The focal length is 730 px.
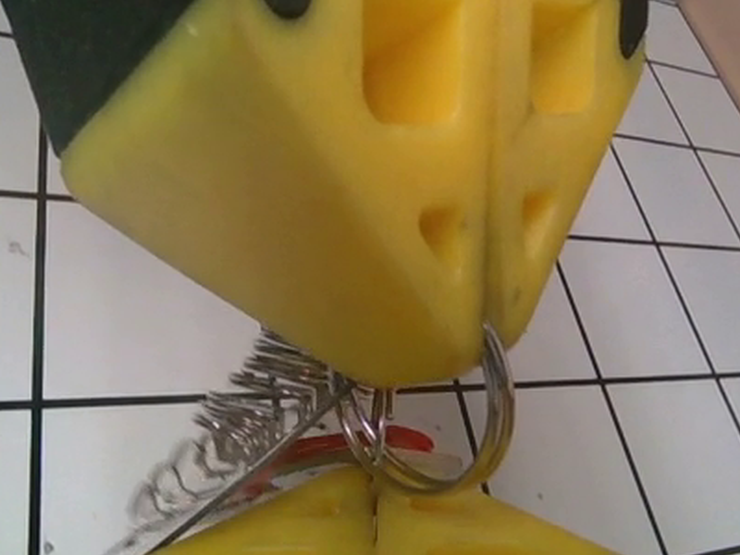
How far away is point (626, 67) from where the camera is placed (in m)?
0.074

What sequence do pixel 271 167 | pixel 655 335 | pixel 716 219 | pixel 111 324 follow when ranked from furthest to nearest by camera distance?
pixel 716 219 → pixel 655 335 → pixel 111 324 → pixel 271 167

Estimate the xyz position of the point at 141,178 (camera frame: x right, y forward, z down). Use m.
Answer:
(-0.019, 0.060, -0.008)

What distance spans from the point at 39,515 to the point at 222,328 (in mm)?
108

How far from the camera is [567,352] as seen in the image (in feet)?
1.403

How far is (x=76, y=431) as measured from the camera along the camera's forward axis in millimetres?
289

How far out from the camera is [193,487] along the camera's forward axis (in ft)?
0.982

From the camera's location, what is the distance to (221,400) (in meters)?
0.313

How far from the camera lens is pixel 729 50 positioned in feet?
2.441

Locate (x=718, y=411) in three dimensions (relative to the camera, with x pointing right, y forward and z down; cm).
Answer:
(21.6, 45.9, 8.3)

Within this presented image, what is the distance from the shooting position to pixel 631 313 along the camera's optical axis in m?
0.471

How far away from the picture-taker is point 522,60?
0.203 feet

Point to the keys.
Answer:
[250,417]

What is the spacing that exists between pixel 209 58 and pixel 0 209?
1.029 ft

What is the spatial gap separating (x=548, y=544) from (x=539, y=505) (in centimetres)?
31.6

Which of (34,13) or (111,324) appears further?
(111,324)

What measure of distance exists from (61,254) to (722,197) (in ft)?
1.652

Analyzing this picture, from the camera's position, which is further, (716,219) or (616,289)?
(716,219)
